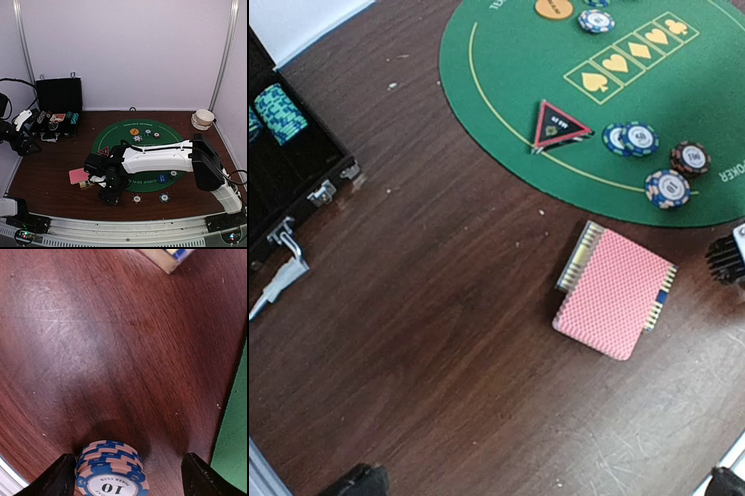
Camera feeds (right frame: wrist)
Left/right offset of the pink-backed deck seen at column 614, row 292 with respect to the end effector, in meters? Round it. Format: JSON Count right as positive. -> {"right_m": 0.06}
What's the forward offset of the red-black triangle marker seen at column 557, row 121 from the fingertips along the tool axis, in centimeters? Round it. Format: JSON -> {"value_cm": 35}
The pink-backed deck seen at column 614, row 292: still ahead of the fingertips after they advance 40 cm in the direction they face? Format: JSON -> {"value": false}
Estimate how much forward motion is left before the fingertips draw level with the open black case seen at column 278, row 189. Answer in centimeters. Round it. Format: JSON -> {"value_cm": 29}
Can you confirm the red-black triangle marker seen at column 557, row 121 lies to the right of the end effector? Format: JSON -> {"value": true}
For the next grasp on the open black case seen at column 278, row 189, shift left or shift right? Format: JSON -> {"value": "left"}
